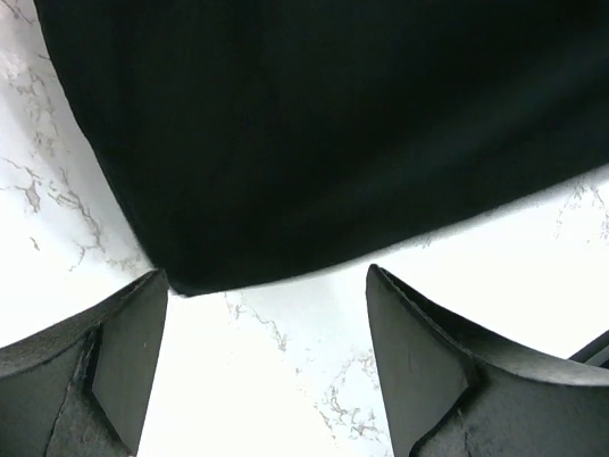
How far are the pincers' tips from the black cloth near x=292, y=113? About 0.092 m from the black cloth.
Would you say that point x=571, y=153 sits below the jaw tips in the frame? No.
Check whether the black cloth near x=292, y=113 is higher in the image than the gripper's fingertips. Yes.
